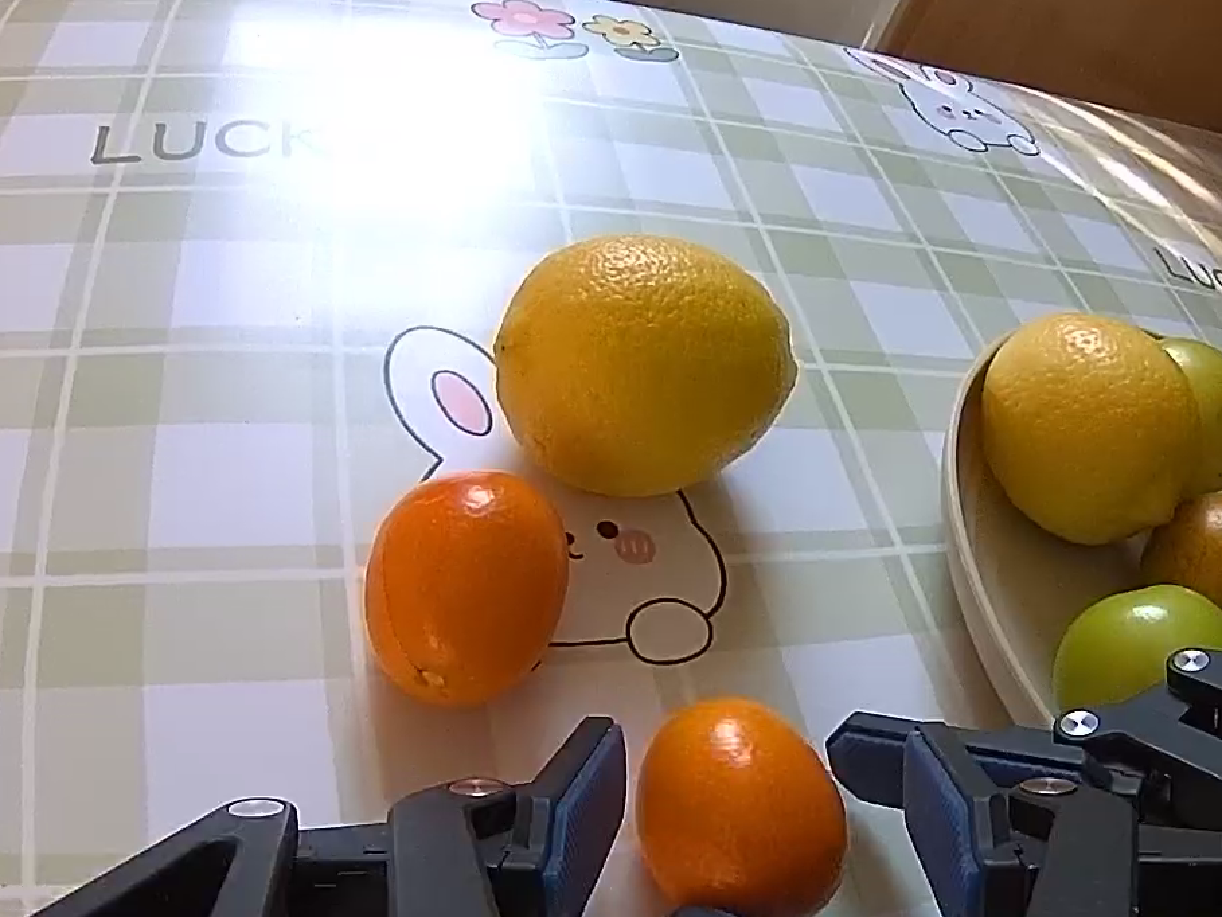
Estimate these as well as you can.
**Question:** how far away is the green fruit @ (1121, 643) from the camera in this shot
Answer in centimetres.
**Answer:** Roughly 20 cm from the viewpoint.

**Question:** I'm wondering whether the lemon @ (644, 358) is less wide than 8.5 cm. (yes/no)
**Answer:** yes

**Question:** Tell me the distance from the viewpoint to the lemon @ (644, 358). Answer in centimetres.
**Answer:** It's about 19 cm away.

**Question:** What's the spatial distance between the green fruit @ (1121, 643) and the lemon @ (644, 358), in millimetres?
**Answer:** 111 mm

